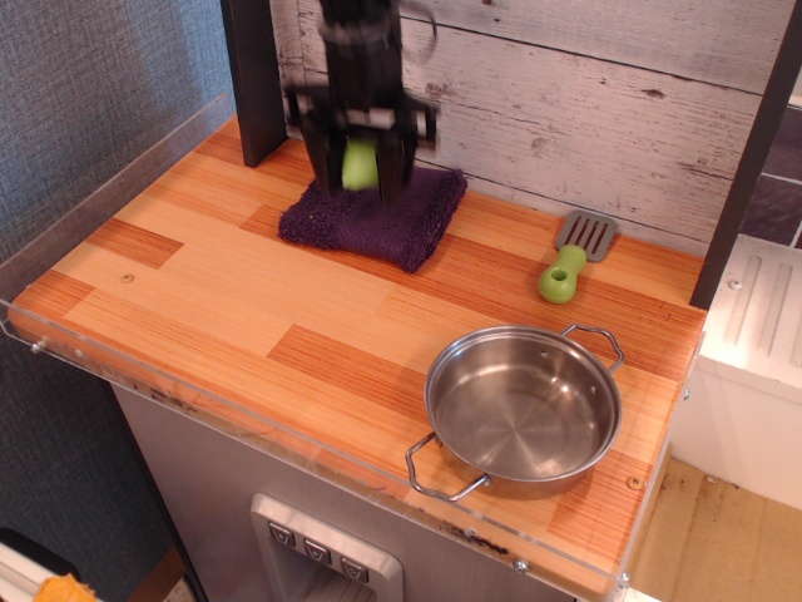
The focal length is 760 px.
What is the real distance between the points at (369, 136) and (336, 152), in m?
0.035
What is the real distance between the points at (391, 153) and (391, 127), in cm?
2.1
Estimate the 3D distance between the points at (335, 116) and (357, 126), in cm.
2.0
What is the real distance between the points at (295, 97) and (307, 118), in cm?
1.7
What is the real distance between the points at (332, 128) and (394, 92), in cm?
4.4
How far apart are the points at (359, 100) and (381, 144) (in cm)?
2.9
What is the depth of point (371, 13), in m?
0.411
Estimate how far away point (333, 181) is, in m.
0.498
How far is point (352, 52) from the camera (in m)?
0.425
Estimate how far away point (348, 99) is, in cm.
44.6
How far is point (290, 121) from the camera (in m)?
0.482
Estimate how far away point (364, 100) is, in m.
0.442
